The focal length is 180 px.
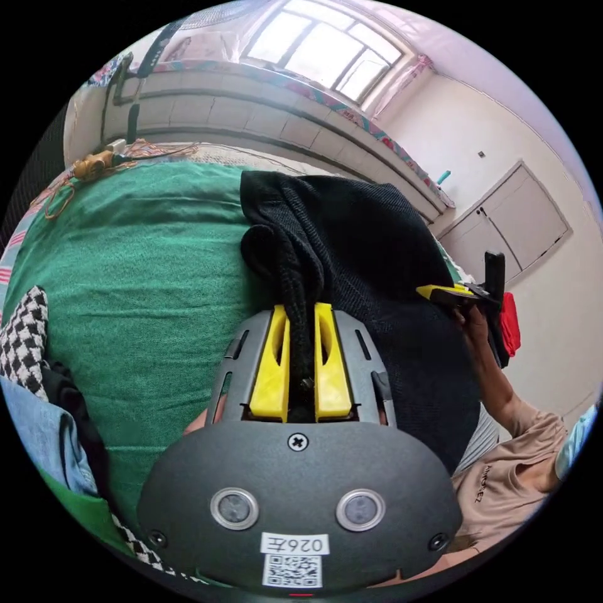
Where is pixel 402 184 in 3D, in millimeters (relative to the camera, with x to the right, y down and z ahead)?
(959, -1194, 1319)

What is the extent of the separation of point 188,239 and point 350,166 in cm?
142.9

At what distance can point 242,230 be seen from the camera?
244mm

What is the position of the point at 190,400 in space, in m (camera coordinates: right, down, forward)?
(-0.102, 0.083, 0.127)

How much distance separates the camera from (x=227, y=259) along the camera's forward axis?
0.206 meters

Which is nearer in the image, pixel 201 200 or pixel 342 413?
pixel 342 413

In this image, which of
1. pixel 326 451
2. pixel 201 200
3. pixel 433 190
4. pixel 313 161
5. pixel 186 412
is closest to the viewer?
pixel 326 451

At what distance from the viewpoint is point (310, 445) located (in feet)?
0.149

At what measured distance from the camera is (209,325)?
16.3 cm

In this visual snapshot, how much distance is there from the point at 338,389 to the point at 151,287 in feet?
0.671

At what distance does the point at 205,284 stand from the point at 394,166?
68.70 inches

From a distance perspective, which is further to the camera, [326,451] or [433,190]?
[433,190]

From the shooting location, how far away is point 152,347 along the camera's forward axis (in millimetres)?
129

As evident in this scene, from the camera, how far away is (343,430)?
4.9 centimetres

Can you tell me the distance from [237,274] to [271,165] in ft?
1.360

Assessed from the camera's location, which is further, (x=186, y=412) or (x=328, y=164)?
(x=328, y=164)

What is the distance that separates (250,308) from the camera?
19.0cm

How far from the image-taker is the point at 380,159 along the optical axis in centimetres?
103.8

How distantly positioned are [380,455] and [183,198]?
34.3 cm

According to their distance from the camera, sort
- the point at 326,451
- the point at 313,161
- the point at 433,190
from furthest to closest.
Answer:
the point at 433,190 > the point at 313,161 > the point at 326,451

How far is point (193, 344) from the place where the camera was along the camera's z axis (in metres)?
0.148

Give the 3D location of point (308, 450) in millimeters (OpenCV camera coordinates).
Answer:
(1, 44, 44)
